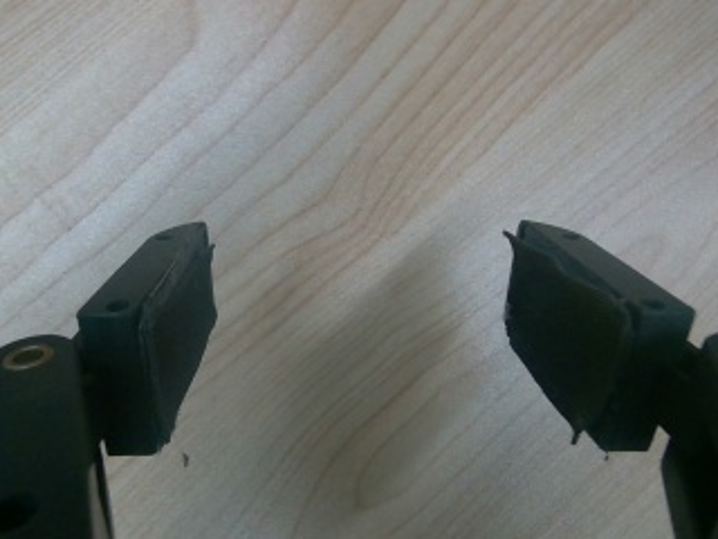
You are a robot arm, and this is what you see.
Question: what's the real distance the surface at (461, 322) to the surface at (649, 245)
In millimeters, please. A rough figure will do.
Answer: Approx. 56 millimeters

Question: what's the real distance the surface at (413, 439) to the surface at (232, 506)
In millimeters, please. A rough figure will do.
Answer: Approx. 49 millimeters

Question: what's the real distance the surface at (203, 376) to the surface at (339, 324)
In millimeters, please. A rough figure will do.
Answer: Approx. 38 millimeters

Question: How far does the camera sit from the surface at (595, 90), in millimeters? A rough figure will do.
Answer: Approx. 138 millimeters

